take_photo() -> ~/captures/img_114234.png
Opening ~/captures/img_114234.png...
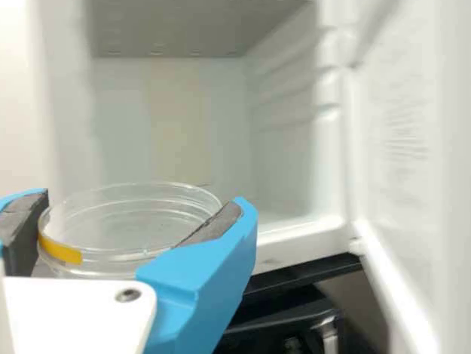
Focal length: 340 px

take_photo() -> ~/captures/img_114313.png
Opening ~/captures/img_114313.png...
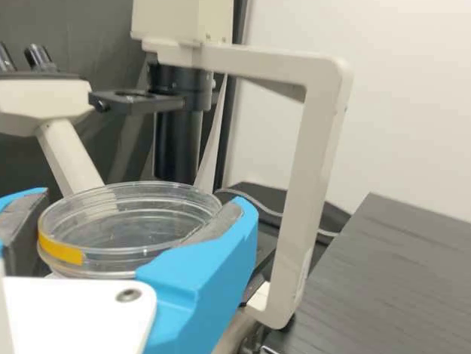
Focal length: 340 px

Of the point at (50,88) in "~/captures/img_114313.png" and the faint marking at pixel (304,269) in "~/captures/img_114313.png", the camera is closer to the faint marking at pixel (304,269) in "~/captures/img_114313.png".
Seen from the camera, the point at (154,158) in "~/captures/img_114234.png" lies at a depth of 56.6 cm.
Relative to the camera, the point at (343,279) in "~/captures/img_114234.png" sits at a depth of 39.1 cm.
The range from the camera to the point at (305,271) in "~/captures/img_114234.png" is 36.2 cm.
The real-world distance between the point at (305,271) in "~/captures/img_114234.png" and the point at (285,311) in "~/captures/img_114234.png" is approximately 4.6 cm.
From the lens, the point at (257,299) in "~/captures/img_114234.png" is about 35.1 cm away.
